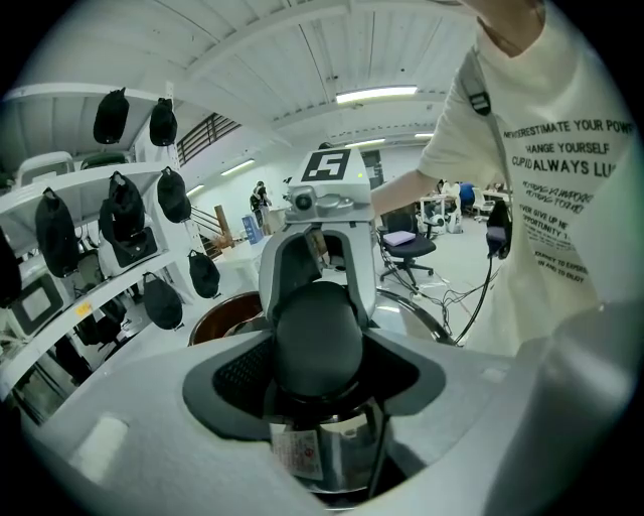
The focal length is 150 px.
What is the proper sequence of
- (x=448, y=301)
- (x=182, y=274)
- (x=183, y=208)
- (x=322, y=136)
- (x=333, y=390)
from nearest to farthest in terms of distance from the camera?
(x=333, y=390) < (x=183, y=208) < (x=182, y=274) < (x=448, y=301) < (x=322, y=136)

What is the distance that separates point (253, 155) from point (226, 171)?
902 millimetres

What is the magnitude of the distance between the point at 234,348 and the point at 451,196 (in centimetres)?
429.4

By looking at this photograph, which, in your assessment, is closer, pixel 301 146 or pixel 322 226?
pixel 322 226

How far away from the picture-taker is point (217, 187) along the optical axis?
414.2cm

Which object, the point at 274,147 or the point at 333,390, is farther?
the point at 274,147

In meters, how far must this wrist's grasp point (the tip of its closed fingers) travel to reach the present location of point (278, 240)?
0.097

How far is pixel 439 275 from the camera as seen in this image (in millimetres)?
1564

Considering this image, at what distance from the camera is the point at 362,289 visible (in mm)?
105

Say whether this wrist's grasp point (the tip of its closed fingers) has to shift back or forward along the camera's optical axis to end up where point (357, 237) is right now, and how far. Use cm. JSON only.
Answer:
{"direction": "forward", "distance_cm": 2.5}

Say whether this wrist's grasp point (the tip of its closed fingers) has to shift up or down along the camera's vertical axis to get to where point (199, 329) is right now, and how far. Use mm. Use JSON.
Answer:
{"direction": "down", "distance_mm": 121}

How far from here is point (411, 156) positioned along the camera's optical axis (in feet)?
15.217

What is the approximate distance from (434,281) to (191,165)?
5917mm

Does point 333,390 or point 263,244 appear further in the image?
point 263,244

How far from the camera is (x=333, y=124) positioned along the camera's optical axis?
3156 millimetres

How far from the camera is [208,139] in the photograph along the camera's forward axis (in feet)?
9.178

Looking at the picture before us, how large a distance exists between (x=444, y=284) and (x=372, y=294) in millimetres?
1929

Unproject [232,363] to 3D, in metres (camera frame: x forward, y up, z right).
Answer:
(0.063, -0.055, -0.043)

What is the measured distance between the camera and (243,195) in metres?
4.161

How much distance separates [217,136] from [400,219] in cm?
437.5

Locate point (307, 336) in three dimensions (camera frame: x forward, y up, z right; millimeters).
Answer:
(91, -52, -7)

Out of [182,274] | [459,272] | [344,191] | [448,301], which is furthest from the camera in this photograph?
[459,272]

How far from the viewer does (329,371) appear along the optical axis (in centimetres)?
7.5

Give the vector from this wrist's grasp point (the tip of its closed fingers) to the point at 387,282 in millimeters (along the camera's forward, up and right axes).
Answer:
(1595, -268, 830)

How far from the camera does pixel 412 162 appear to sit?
185.47 inches

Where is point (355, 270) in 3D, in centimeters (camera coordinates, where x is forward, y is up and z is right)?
(11.5, -1.1, 2.9)

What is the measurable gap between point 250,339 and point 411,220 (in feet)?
6.704
